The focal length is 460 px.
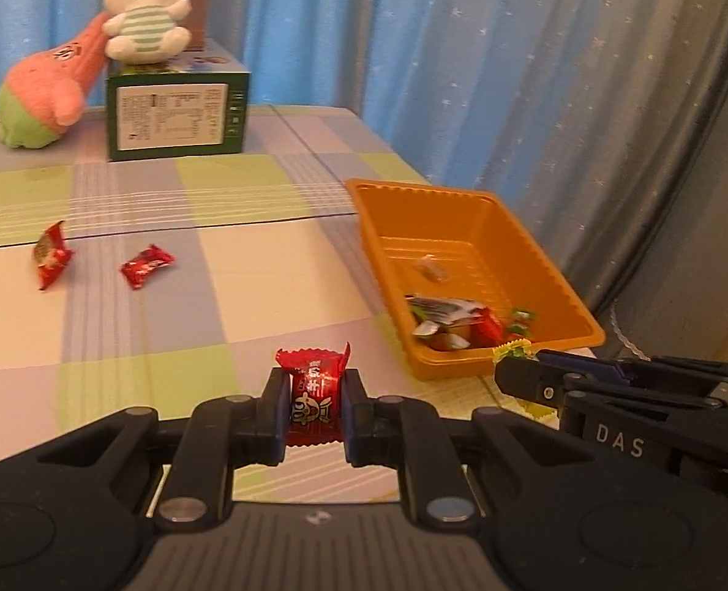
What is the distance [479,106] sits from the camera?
100.1cm

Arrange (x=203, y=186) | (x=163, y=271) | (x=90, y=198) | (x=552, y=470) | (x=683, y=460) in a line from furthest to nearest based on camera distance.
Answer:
1. (x=203, y=186)
2. (x=90, y=198)
3. (x=163, y=271)
4. (x=683, y=460)
5. (x=552, y=470)

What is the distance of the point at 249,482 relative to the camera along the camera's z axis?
0.296 meters

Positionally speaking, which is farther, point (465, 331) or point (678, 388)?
point (465, 331)

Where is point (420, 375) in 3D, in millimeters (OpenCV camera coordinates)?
(51, 71, 402)

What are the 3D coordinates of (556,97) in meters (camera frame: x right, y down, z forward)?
(0.505, -0.492, 1.018)

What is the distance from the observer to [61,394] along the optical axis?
0.295 metres

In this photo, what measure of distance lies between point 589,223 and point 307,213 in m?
0.943

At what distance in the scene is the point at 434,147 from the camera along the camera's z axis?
1040mm

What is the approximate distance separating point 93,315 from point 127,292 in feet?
0.144

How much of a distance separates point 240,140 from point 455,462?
0.641 meters

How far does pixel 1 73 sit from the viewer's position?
67.7 cm

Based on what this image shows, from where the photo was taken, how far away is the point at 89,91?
557mm

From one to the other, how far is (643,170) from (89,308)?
56.46 inches

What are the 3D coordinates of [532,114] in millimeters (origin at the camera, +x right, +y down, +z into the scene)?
(439, -452, 1047)

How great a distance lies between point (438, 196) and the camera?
55.9cm

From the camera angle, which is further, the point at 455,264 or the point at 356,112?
the point at 356,112

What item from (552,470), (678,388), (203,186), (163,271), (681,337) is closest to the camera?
(552,470)

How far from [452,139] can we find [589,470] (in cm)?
104.3

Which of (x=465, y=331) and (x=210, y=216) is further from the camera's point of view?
(x=210, y=216)

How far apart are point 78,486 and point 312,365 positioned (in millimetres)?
96

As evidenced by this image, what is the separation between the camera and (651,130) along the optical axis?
1.090 metres

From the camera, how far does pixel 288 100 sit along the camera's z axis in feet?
3.110
